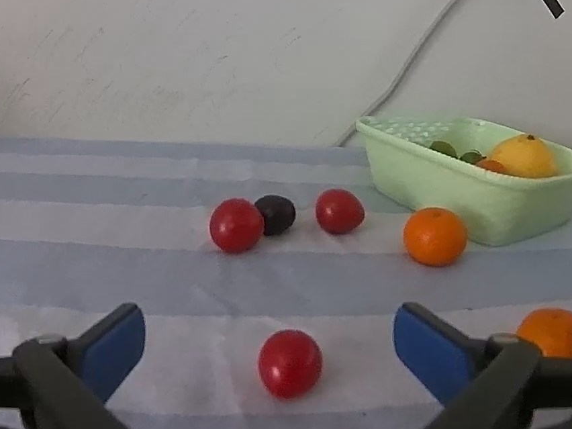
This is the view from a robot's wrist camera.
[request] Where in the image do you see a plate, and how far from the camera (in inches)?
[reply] No plate in this image
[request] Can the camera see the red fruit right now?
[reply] Yes
